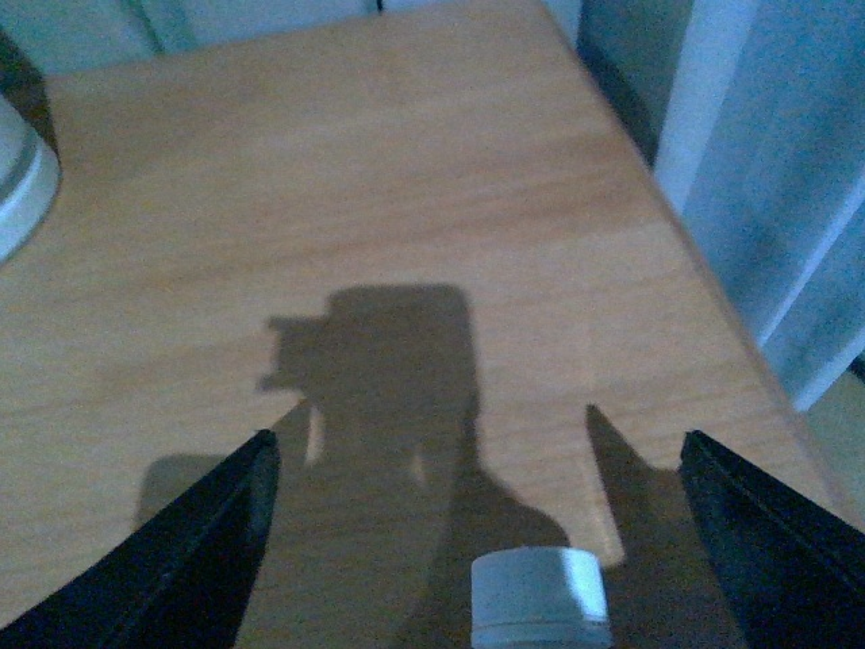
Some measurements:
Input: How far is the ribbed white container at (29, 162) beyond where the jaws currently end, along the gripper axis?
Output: In the gripper's forward direction, the gap from the tips to the ribbed white container at (29, 162) measures 16.1 centimetres.
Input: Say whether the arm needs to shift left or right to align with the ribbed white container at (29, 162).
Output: To line up with the ribbed white container at (29, 162), the gripper must shift left.
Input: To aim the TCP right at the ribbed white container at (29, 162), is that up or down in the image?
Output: To face the ribbed white container at (29, 162) head-on, the arm should shift in its camera frame up.
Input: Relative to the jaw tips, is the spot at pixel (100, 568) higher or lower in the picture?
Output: The spot at pixel (100, 568) is lower in the picture.
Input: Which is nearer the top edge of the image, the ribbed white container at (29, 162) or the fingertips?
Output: The ribbed white container at (29, 162) is nearer the top of the image than the fingertips.
